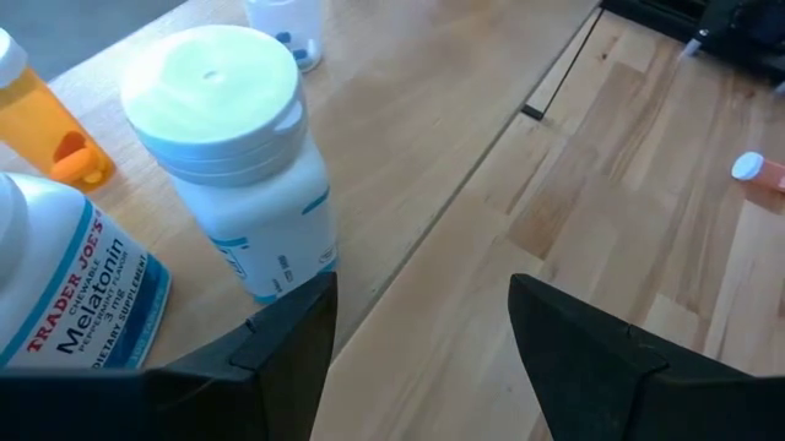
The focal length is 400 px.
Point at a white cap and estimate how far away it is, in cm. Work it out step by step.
Pixel: (748, 164)
Opposite edges: (741, 179), (754, 152)
Apparent span = √((754 − 741)² + (179 − 152)²) = 30 px
Actual span ≈ 2.7 cm
Distance from the camera = focal length × actual span ÷ apparent span = 400 × 2.7 ÷ 30 = 36.0 cm
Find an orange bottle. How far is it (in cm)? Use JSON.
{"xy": [42, 130], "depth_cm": 14.1}
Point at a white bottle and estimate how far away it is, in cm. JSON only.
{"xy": [214, 102], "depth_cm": 8.7}
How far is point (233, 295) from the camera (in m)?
0.15
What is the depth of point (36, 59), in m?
1.52
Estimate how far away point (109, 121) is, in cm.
18.5
